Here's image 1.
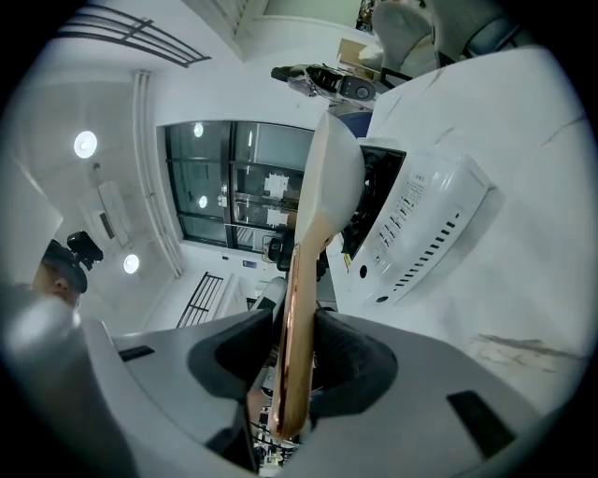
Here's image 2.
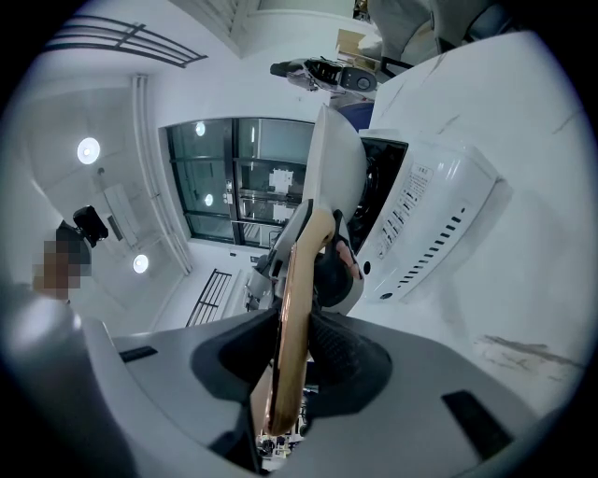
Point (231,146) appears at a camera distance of 2.55 metres.
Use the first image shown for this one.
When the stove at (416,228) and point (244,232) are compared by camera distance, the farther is point (244,232).
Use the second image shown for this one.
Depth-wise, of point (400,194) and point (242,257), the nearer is point (400,194).
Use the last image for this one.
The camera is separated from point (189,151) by 2.63 metres.
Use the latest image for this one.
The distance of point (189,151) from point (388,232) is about 4.28 metres.
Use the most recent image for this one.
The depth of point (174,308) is 3.41 metres.
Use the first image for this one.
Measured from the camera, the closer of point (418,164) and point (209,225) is point (418,164).
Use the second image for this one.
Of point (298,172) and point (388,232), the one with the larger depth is point (298,172).
